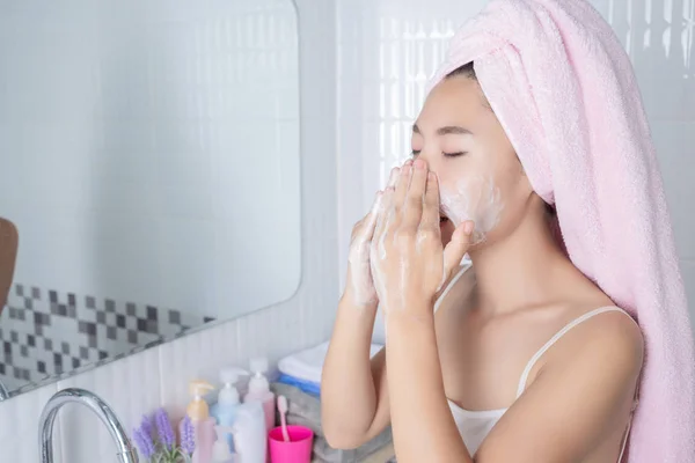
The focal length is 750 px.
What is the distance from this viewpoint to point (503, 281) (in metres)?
1.04

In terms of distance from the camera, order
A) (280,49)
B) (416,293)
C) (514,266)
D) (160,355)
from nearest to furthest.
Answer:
(416,293)
(514,266)
(160,355)
(280,49)

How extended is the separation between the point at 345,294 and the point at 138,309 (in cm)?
44

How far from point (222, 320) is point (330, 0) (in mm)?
805

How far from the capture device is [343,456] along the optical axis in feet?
4.74

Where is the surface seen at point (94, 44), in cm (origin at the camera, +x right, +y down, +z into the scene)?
(-41, -30, 120)

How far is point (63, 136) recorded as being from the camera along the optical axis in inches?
45.2

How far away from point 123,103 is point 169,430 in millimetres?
563

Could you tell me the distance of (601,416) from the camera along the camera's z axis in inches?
33.1

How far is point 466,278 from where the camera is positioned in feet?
3.88

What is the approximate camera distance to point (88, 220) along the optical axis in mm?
1204

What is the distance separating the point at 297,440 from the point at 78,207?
2.05ft

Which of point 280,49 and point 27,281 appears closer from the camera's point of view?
point 27,281

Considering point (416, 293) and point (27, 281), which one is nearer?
point (416, 293)

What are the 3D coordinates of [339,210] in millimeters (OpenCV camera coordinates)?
(-19, -53, 1854)

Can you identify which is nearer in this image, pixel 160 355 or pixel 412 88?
pixel 160 355

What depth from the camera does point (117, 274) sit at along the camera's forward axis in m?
1.27

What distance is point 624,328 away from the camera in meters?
0.90

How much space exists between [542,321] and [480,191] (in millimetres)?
197

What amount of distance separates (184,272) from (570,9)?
865 mm

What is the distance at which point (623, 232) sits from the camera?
3.02 feet

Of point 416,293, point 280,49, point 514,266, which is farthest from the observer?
point 280,49

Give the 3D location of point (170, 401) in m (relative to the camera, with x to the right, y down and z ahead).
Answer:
(-0.32, 0.31, 1.36)
